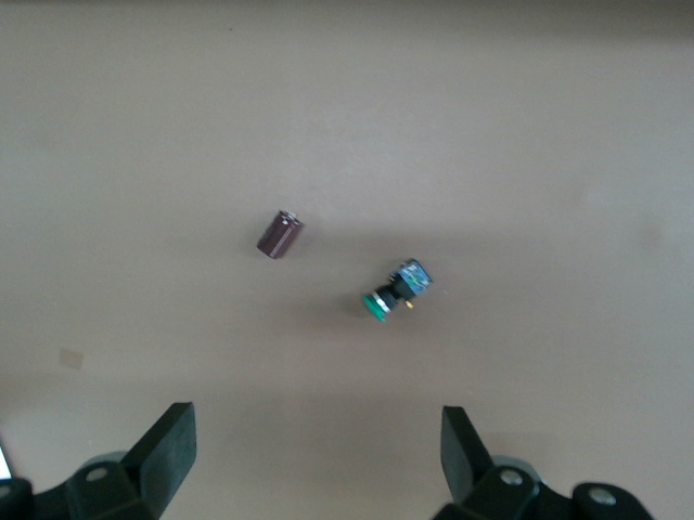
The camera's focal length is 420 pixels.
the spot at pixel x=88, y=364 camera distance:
53 centimeters
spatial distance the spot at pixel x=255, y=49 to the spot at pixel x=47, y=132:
26 centimeters
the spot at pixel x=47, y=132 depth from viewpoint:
49 centimeters
